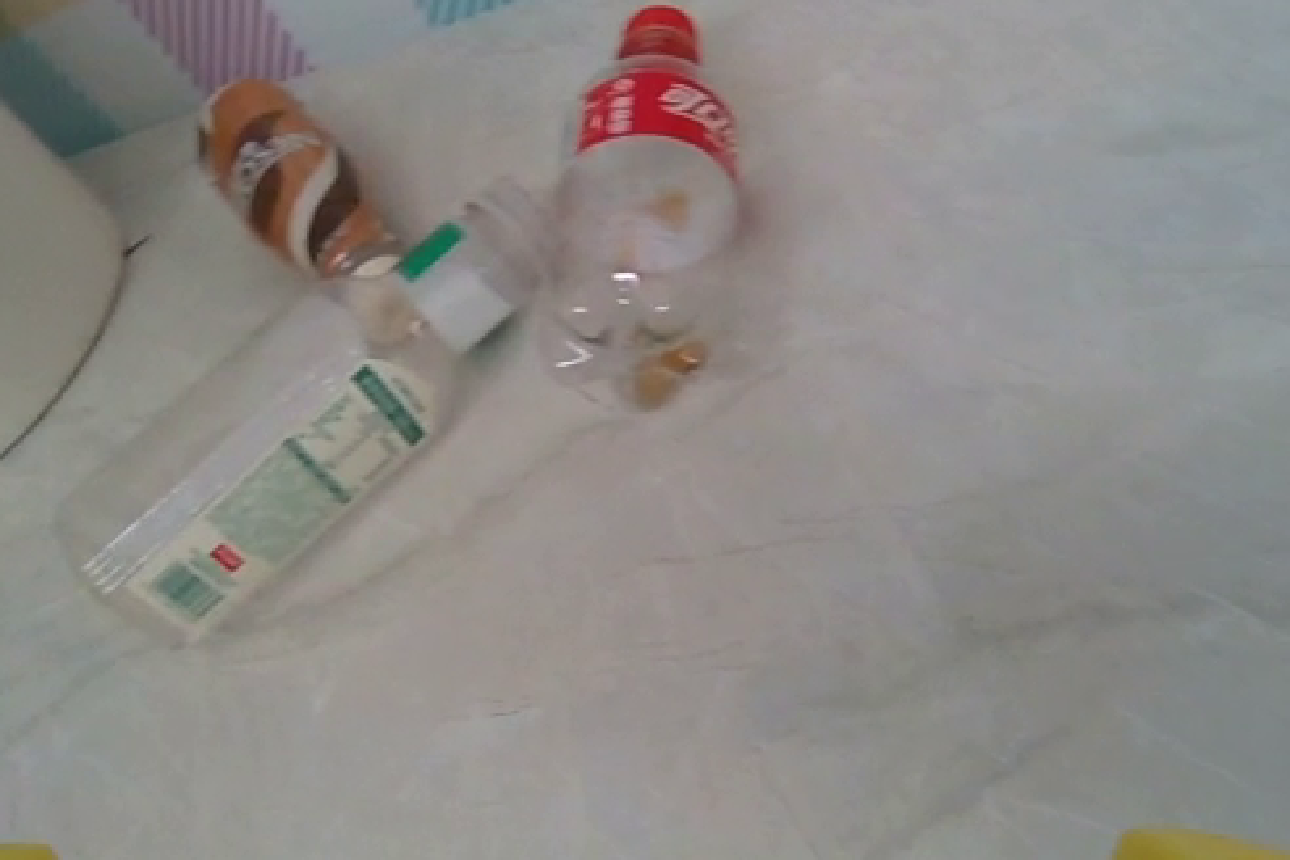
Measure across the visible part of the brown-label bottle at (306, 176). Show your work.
Real size ~ 4.9 cm
Opposite edges: (249, 224), (338, 151)
Size in pixels = sqrt((338 - 249)**2 + (224 - 151)**2) = 115 px
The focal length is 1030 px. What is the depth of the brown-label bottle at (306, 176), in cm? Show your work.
Distance from the camera = focal length * real size / size in pixels = 1030 * 4.9 / 115 = 43.9 cm
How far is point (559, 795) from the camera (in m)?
0.291
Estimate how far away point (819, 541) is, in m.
0.292
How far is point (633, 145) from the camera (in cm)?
32.3
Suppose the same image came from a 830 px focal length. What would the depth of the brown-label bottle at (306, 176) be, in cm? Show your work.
Distance from the camera = focal length * real size / size in pixels = 830 * 4.9 / 115 = 35.4 cm
